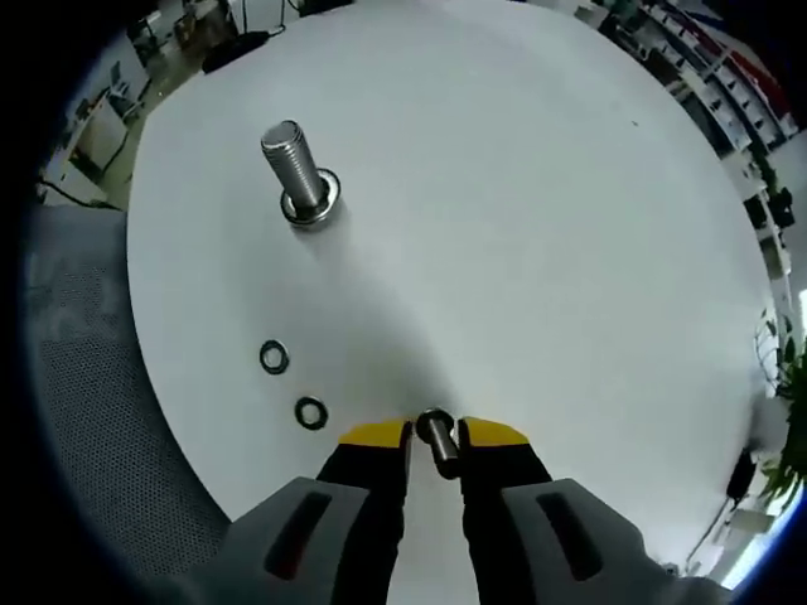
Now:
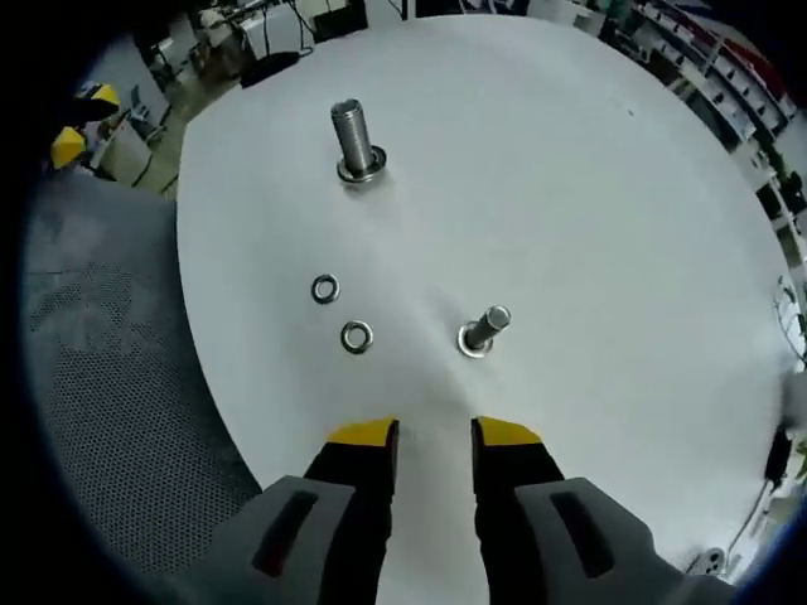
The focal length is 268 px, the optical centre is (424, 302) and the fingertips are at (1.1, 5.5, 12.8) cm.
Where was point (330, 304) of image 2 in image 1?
[281, 375]
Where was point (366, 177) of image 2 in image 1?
[316, 217]
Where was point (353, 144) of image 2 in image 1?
[296, 179]
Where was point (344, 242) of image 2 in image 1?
[292, 300]
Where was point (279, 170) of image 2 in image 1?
[222, 191]
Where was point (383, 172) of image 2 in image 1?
[338, 204]
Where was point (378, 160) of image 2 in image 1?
[331, 192]
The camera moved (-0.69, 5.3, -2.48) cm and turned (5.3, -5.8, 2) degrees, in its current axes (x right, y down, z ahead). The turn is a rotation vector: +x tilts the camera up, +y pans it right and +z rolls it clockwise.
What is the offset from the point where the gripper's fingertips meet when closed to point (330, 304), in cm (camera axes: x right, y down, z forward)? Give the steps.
Same point in image 1: (281, 375)
Lens distortion: too large to triangulate
Estimated depth ≈ 15.5 cm
Right of the camera ≈ -5.7 cm
Down from the camera ≈ 0.1 cm
Offset = (right, down, depth) − fingertips = (-5.7, 0.1, 15.5) − (1.1, 5.5, 12.8) = (-6.8, -5.4, 2.7) cm
Between the fingers? no
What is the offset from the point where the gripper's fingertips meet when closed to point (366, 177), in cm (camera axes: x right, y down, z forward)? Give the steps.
Same point in image 1: (316, 217)
Lens distortion: too large to triangulate
Estimated depth ≈ 16.3 cm
Right of the camera ≈ -3.9 cm
Down from the camera ≈ -8.4 cm
Offset = (right, down, depth) − fingertips = (-3.9, -8.4, 16.3) − (1.1, 5.5, 12.8) = (-5.0, -13.9, 3.5) cm
Between the fingers? no
